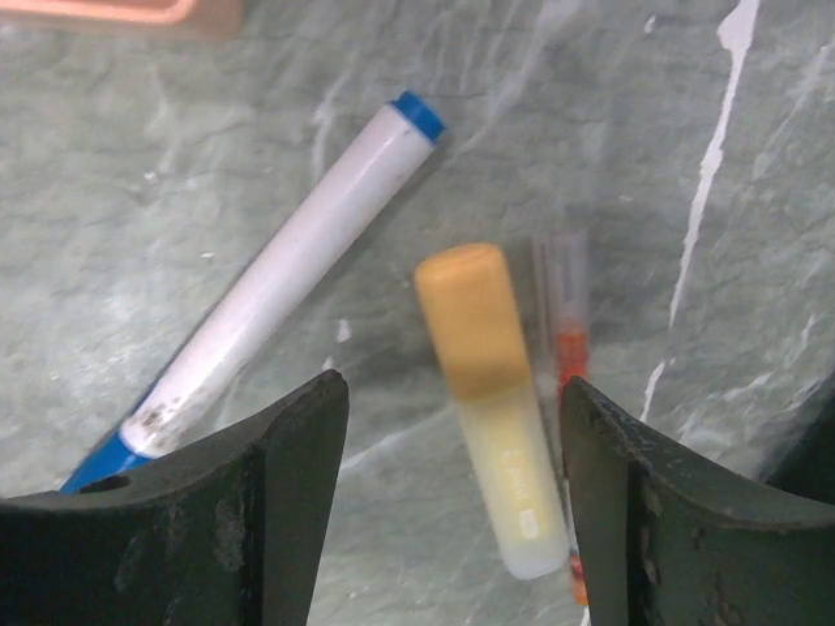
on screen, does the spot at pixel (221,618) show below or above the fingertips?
Below

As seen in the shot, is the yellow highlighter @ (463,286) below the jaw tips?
No

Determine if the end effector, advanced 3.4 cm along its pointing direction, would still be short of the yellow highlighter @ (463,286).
No

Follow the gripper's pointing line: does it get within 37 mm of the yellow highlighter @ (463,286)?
Yes

